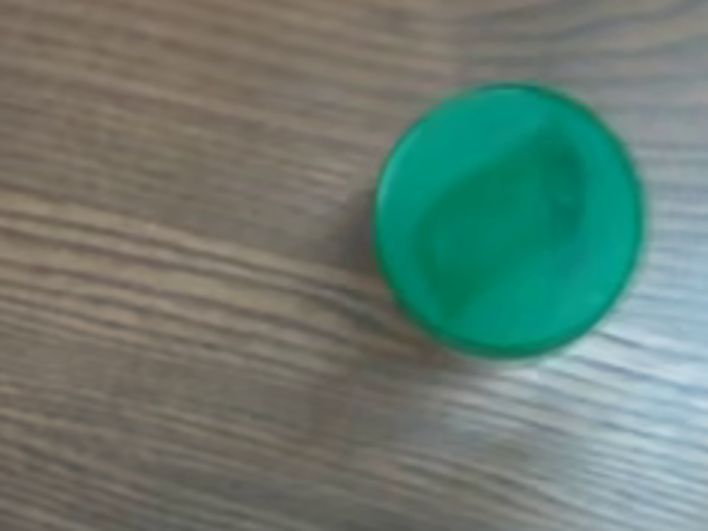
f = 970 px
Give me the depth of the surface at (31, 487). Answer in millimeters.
About 321 millimeters from the camera.
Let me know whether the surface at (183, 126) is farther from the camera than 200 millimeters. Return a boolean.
True
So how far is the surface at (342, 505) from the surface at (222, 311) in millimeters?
That's roughly 71 millimeters.
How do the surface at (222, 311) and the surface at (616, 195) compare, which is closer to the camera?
Going with the surface at (616, 195).
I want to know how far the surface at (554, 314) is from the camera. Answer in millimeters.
I'd estimate 220 millimeters.
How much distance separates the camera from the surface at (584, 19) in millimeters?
It's roughly 313 millimeters from the lens.
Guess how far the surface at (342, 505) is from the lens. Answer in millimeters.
Its depth is about 305 millimeters.
